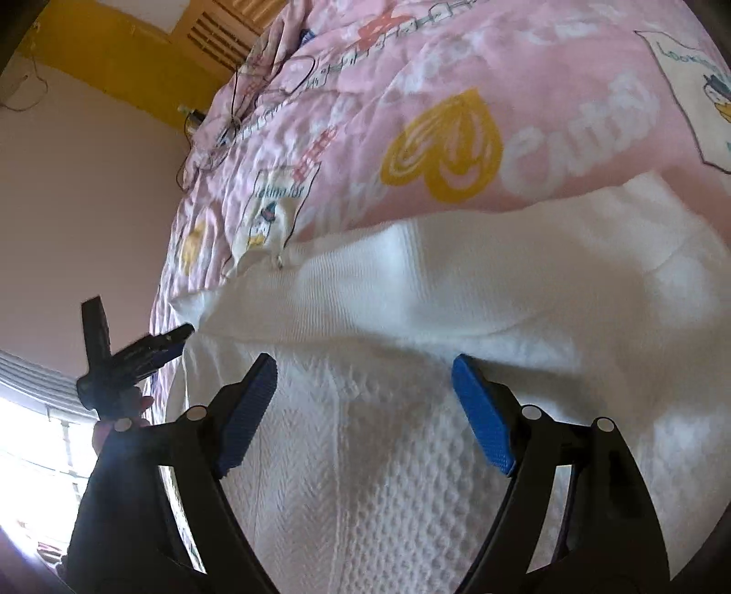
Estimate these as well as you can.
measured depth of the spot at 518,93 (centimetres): 17
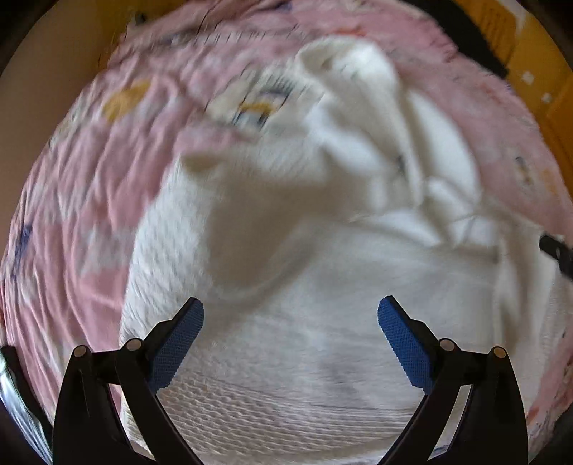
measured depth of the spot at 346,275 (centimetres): 17
